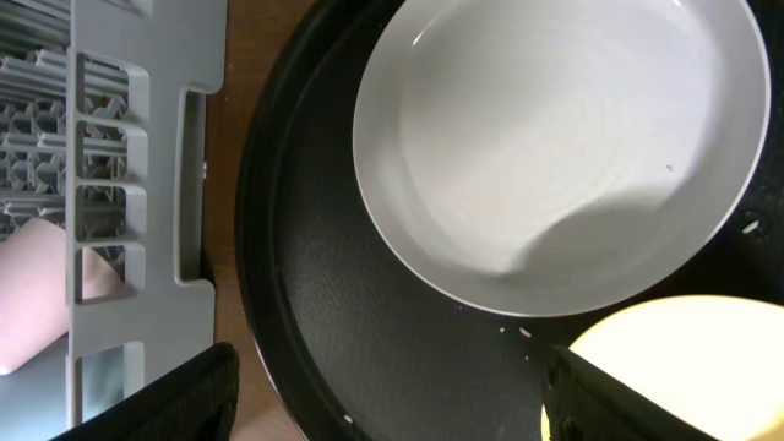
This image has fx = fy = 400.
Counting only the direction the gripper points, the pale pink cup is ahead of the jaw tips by 0.142 m.
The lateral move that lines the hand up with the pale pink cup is 0.240 m to the left.
